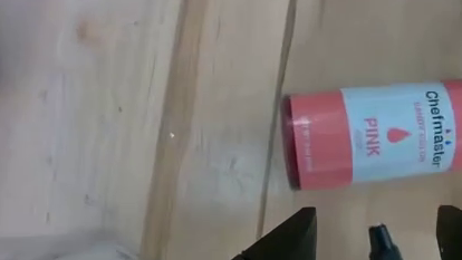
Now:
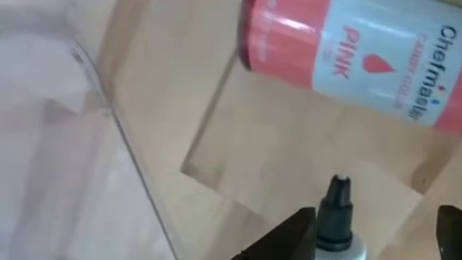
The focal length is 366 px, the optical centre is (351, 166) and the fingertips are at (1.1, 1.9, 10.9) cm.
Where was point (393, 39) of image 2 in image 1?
[400, 113]
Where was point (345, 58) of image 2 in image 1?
[373, 140]
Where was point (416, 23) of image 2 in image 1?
[409, 98]
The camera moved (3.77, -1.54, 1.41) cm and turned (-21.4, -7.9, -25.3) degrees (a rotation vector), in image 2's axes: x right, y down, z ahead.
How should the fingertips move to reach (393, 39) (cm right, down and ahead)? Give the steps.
In image 1: (400, 113)
Lens distortion: small
Corrected for the turn = (400, 113) rotated by (21.4, 7.9, 25.3) degrees = (515, 3)
Parallax in x = 515 − 393 = 122 px
Pixels from centre = 515 − 351 = 164 px
Depth = (focal length × move right − pixels from centre × move ahead) / parallax = (366 × 3.77 − 164 × 1.41) / 122 = (1379.82 − 231.24) / 122 = 1148.58 / 122 = 9.4 cm
Right of the camera = (x − centre x) × depth / focal length = (393 − 351) × 9.4 / 366 = 1.1 cm
Down from the camera = (y − centre y) × depth / focal length = (39 − 166) × 9.4 / 366 = -3.3 cm
Offset = (right, down, depth) − fingertips = (1.1, -3.3, 9.4) − (1.1, 1.9, 10.9) = (0.0, -5.2, -1.5) cm
Would closing now pinch that exact spot? no
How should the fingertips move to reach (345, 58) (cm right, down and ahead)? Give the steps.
In image 1: (373, 140)
Lens distortion: small
Corrected for the turn = (373, 140) rotated by (21.4, 7.9, 25.3) degrees = (471, 20)
Parallax in x = 471 − 345 = 126 px
Pixels from centre = 471 − 351 = 120 px
Depth = (focal length × move right − pixels from centre × move ahead) / parallax = (366 × 3.77 − 120 × 1.41) / 126 = (1379.82 − 169.2) / 126 = 1210.62 / 126 = 9.6 cm
Right of the camera = (x − centre x) × depth / focal length = (345 − 351) × 9.6 / 366 = -0.2 cm
Down from the camera = (y − centre y) × depth / focal length = (58 − 166) × 9.6 / 366 = -2.8 cm
Offset = (right, down, depth) − fingertips = (-0.2, -2.8, 9.6) − (1.1, 1.9, 10.9) = (-1.3, -4.7, -1.3) cm
Would closing now pinch that exact spot? no
